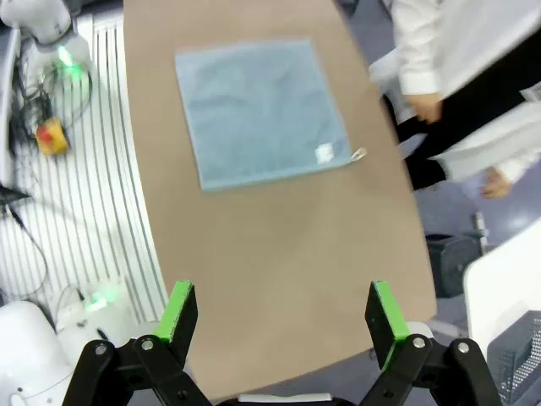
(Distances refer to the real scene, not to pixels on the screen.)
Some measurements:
> What distance is there between the spot at pixel (122, 172) and the spot at pixel (313, 107)?
49.4 centimeters
> Is the spot at pixel (358, 382) more remote from the camera than the spot at pixel (313, 107)?
Yes
> What distance separates the spot at pixel (122, 172) from the camera?
70.8 centimeters
> Using depth, how far is the spot at pixel (171, 59) from the spot at pixel (263, 67)?
21.7 centimeters
